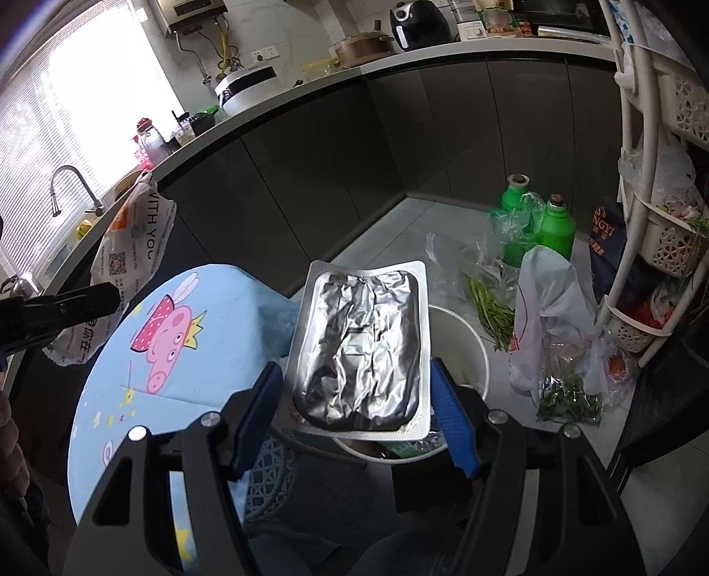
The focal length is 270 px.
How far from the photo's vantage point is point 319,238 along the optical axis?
1222 millimetres

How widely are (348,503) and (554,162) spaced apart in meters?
1.317

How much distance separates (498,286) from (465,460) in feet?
2.663

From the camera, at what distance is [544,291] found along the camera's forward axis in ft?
1.932

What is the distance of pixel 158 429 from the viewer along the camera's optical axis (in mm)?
213

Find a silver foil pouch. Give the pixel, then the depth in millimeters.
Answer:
(361, 350), 120 millimeters

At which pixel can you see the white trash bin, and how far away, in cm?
[481, 355], 26.8 cm

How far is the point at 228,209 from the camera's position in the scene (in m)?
0.896

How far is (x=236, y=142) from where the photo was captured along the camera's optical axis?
81.2 centimetres

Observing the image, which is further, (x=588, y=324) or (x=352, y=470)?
(x=352, y=470)

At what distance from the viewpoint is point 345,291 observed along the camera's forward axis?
0.460 ft

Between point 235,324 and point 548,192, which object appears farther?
point 548,192

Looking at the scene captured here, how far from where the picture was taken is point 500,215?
69.8cm

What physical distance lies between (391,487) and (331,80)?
1.520 metres

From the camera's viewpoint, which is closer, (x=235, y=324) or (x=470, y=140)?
(x=235, y=324)

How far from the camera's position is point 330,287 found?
5.60 inches

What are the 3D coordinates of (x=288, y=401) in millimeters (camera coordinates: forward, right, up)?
(112, -29, -47)

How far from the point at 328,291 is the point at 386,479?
711 mm

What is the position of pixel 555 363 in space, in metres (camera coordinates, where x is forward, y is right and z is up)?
(0.578, 0.542, -0.188)
